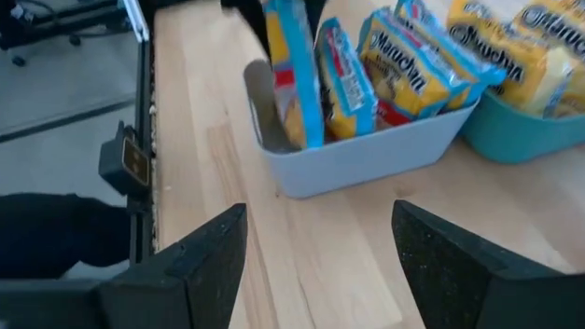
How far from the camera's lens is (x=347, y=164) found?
0.262m

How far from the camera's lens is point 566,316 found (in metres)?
0.045

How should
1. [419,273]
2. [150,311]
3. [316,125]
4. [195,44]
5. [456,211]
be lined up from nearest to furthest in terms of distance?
1. [150,311]
2. [419,273]
3. [316,125]
4. [456,211]
5. [195,44]

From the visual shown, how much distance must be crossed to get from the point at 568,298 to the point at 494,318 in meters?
0.018

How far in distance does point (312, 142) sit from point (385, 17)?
0.154m

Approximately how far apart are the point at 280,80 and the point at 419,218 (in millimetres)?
176

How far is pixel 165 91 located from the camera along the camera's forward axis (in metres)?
0.436

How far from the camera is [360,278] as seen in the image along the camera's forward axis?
24.8 centimetres

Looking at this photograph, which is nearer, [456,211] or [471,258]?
[471,258]

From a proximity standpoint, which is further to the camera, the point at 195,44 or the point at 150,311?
the point at 195,44

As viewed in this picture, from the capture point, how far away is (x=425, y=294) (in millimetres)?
83

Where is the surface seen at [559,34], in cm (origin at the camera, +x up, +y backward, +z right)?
(11.2, -25.8, 22.9)

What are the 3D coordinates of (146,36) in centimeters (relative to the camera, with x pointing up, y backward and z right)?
(22.2, -52.5, -25.5)

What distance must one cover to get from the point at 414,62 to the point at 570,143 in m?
0.175

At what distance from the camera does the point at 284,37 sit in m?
0.225

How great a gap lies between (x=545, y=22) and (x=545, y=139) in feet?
0.348

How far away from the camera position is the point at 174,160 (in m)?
0.354

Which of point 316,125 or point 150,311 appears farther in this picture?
point 316,125

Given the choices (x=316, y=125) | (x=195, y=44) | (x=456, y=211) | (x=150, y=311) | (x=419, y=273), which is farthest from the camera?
(x=195, y=44)

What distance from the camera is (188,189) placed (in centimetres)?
32.6

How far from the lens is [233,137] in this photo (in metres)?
0.363

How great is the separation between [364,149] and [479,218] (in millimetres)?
122

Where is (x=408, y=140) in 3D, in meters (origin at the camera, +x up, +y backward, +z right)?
(0.020, -0.254, 0.097)
